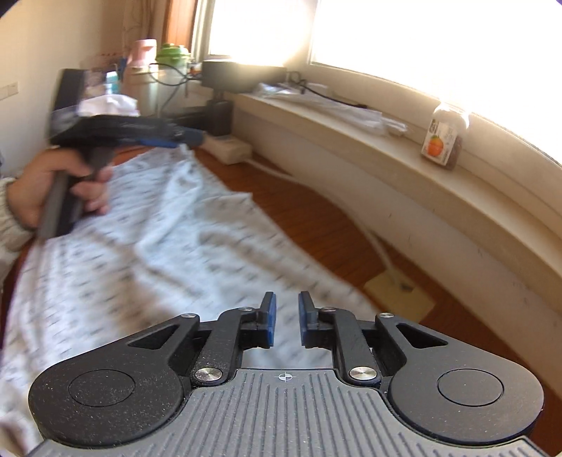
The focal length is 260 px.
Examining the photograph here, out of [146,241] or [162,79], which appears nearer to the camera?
[146,241]

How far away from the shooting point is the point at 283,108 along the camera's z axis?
1.122 ft

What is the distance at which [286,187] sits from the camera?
0.388 m

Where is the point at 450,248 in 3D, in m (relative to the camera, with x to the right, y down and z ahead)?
(0.175, 0.011, 0.245)

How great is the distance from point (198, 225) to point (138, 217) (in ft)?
0.239

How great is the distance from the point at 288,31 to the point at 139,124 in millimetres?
434

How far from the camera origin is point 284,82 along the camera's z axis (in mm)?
464

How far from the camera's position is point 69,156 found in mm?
191

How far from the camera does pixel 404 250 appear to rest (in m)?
0.297

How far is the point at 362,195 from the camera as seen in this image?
32.5 cm

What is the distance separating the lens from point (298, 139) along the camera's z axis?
1.234ft

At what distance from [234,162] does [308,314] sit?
1.239ft

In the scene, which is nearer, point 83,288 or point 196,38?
point 83,288

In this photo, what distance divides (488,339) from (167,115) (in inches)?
25.60

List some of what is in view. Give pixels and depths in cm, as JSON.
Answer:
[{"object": "wooden counter", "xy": [316, 218], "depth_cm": 33.4}, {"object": "patterned white garment", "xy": [148, 239], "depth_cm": 22.6}, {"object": "windowsill", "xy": [386, 141], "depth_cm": 28.6}]

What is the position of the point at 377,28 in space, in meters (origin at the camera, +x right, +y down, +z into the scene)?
(0.150, -0.352, 0.321)

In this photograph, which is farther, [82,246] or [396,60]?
[396,60]

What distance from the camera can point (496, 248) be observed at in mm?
173
